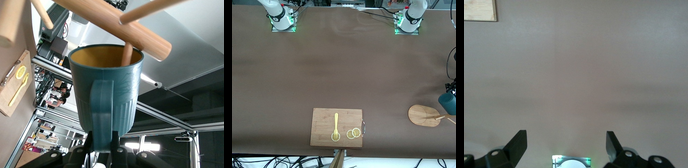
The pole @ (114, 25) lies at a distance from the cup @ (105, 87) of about 7 centimetres.
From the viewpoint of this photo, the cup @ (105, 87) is 11 centimetres away.
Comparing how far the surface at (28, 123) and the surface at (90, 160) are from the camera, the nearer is the surface at (90, 160).
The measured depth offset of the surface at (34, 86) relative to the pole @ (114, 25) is 94 centimetres.
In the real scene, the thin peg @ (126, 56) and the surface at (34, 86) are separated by 111 centimetres, point to point.
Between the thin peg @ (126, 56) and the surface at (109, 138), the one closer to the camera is the surface at (109, 138).
